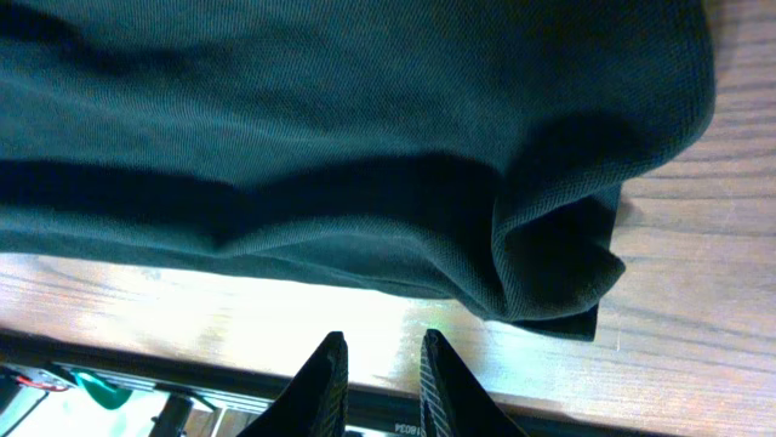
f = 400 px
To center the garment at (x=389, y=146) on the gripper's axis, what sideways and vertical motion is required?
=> Shift 0.2 cm right and 3.9 cm up.
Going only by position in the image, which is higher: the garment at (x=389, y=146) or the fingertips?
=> The garment at (x=389, y=146) is higher in the image.
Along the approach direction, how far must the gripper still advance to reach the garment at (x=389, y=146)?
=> 5.1 cm ahead.
